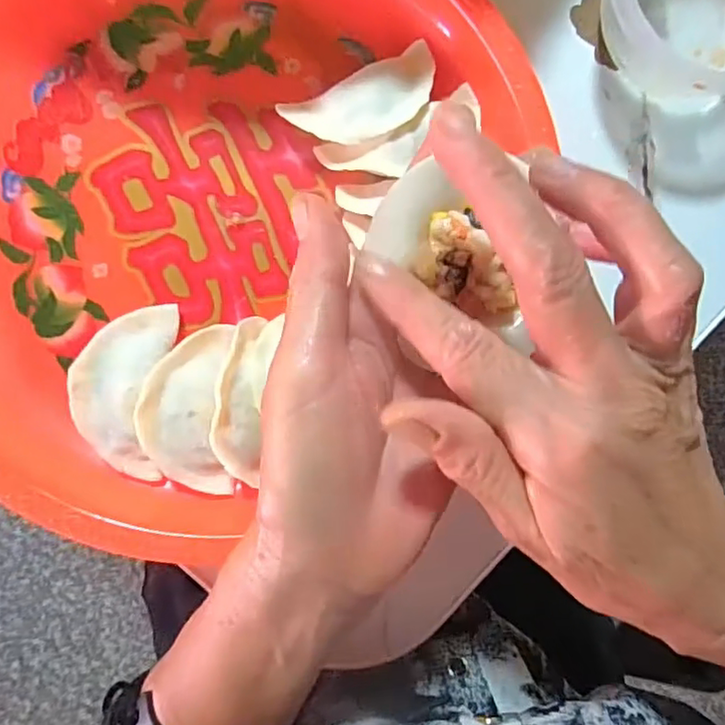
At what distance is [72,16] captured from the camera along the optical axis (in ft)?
0.929

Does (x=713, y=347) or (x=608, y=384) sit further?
(x=713, y=347)

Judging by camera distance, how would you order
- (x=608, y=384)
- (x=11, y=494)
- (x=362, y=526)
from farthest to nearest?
(x=11, y=494)
(x=362, y=526)
(x=608, y=384)

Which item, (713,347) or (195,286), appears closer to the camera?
(195,286)

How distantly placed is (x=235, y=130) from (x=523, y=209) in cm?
18.2

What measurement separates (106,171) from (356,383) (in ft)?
0.588

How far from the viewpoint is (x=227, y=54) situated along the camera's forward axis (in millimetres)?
287

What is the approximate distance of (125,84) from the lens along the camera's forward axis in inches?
11.35

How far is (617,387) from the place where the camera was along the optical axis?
0.508 feet

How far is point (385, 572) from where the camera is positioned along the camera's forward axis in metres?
0.193

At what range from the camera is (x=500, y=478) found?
168mm

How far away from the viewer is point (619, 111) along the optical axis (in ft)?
0.955

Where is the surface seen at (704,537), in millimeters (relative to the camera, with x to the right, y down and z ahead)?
(106, 54, 169)

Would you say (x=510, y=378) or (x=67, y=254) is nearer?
(x=510, y=378)

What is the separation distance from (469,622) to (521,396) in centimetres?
21.7

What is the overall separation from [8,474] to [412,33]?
10.54 inches

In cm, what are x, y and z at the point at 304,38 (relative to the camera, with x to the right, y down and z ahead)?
(-2.5, -15.4, 28.7)

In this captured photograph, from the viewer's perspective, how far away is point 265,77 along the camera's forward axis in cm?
28.7

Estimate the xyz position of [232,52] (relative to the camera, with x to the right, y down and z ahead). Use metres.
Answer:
(-0.058, -0.145, 0.287)

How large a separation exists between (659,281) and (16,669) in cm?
113.1

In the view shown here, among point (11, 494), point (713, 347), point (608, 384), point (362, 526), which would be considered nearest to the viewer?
point (608, 384)

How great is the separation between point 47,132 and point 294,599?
0.782 feet

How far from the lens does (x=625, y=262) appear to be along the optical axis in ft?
0.491
